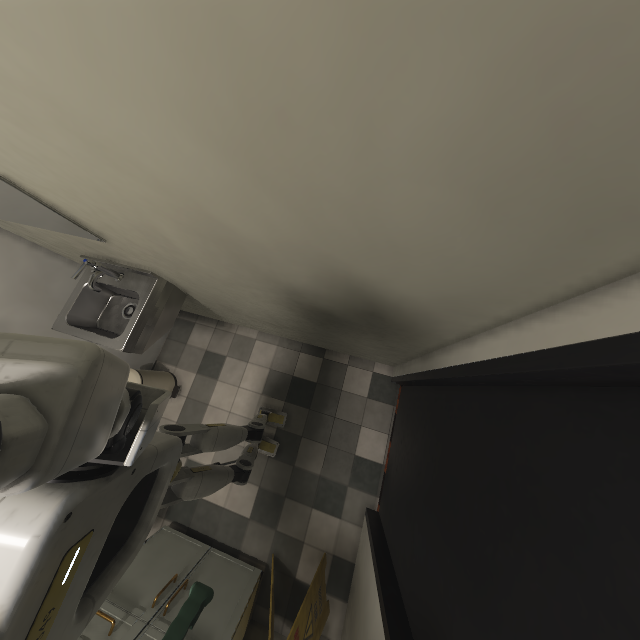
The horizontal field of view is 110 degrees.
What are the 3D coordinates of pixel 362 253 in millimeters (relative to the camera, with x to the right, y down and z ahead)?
(80, -125, 423)

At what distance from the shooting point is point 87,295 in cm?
108.4

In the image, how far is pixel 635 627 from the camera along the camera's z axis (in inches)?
10.88

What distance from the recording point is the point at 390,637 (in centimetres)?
73.0

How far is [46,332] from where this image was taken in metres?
1.232

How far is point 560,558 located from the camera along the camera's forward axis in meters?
0.375

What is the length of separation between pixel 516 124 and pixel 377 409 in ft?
5.640

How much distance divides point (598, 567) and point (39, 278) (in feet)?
6.892

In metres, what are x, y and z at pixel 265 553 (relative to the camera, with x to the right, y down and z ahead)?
(-0.362, 1.553, 1.497)

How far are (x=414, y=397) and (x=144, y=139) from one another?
1474 millimetres

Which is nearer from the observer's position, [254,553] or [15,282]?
[15,282]

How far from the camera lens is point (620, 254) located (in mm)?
275

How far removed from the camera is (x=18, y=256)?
42.19 inches

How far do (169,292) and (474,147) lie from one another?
1.260 meters

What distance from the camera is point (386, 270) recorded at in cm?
45.7

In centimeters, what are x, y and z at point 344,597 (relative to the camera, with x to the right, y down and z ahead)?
(15.2, 171.7, 139.3)

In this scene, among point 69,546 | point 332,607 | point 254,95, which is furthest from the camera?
point 332,607

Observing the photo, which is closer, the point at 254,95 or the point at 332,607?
the point at 254,95

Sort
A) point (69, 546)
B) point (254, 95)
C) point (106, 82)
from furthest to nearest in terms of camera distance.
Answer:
point (69, 546), point (106, 82), point (254, 95)

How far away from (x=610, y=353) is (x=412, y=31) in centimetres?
43.3

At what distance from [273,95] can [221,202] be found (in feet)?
0.723

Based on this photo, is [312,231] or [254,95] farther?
[312,231]

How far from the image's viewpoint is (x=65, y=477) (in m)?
0.366
